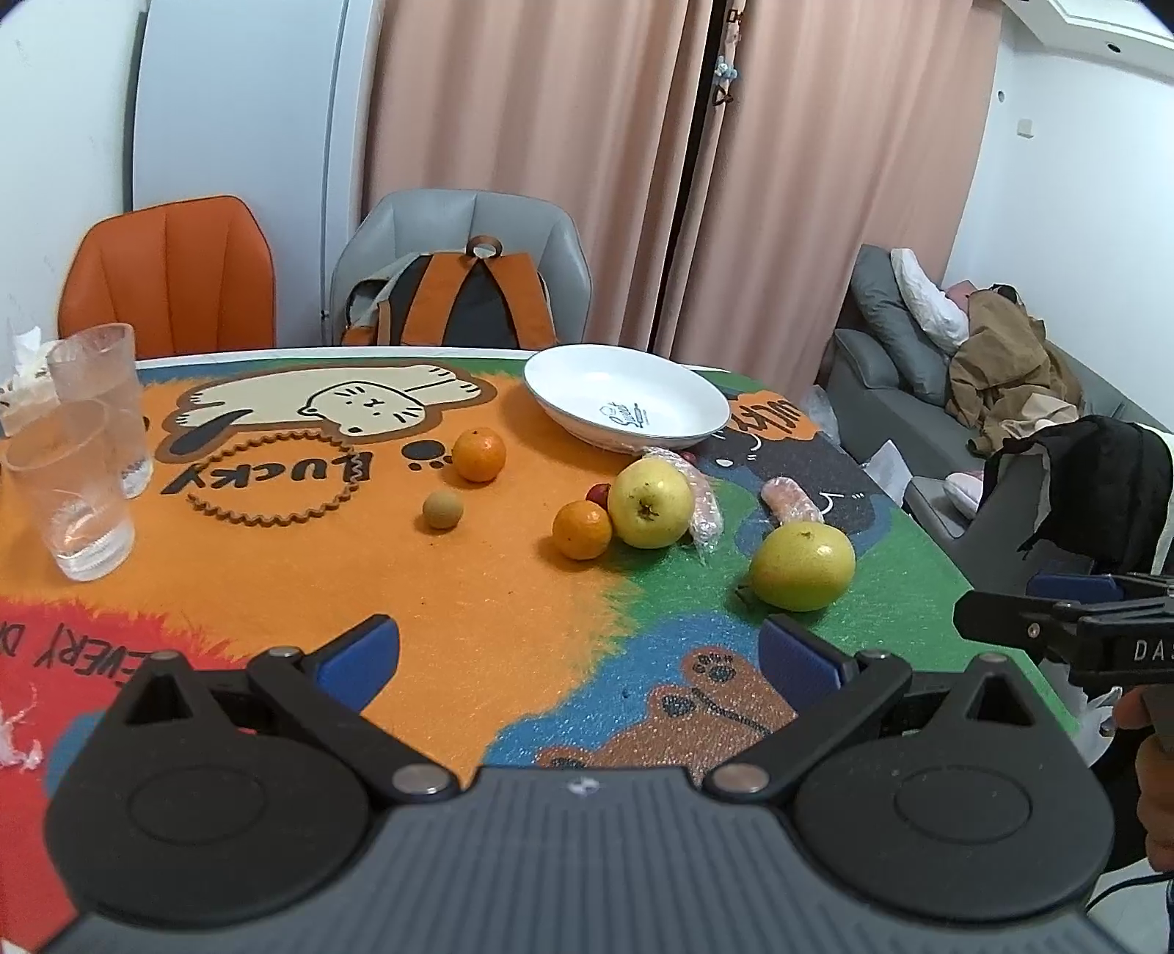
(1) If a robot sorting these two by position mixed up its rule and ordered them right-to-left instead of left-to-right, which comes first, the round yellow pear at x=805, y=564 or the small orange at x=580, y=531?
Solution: The round yellow pear.
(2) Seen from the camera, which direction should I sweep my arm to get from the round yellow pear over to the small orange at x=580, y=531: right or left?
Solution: Left.
